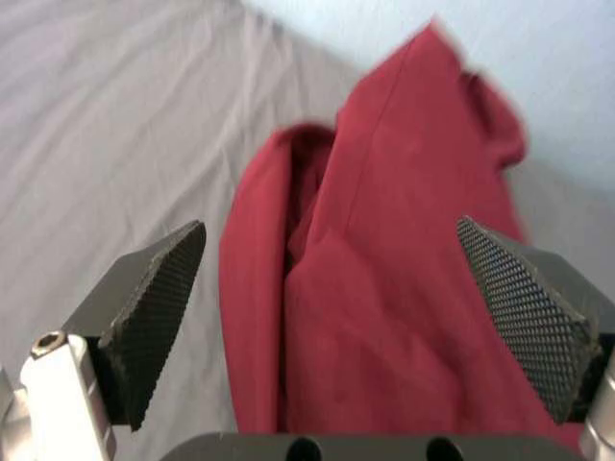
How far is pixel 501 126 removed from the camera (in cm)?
32.0

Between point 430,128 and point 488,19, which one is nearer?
point 430,128

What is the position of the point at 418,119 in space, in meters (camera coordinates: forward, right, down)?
(0.299, 0.110, -0.080)

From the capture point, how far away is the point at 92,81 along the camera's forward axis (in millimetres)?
493

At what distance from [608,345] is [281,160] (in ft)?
0.86

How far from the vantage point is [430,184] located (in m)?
0.28

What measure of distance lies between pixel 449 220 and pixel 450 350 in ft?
0.27

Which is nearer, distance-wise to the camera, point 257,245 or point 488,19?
point 257,245

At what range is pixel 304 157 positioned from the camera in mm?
328

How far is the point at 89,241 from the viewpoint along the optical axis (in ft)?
1.18

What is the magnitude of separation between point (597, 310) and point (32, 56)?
2.386 feet

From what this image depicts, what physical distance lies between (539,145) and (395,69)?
0.28 m

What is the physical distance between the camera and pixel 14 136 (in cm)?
43.9

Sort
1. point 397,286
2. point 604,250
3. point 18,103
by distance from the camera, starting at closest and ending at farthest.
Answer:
1. point 397,286
2. point 604,250
3. point 18,103

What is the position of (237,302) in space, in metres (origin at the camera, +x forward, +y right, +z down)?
(0.271, -0.057, 0.046)

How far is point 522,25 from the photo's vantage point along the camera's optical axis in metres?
0.39

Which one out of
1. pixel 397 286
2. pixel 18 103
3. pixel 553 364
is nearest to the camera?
pixel 553 364

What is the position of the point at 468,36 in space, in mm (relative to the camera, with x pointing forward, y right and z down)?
(437, 232, -204)

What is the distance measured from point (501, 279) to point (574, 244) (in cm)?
35.9

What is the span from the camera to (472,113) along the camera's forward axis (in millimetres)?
310

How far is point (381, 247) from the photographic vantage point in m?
0.27
